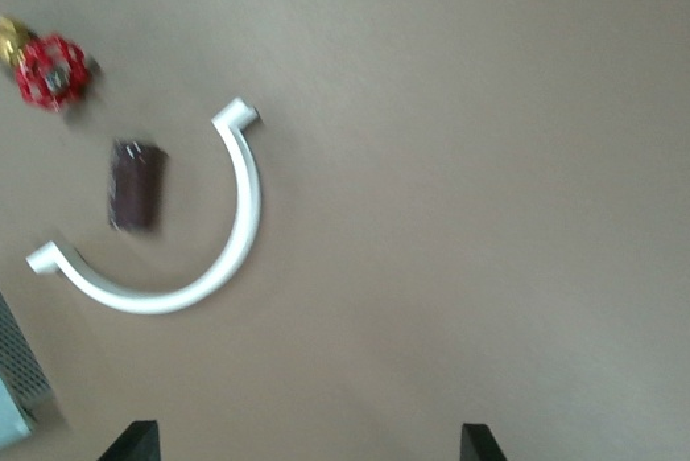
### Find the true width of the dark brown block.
1.5 in.

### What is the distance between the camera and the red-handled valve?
12.9 in.

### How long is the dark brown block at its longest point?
2.5 in.

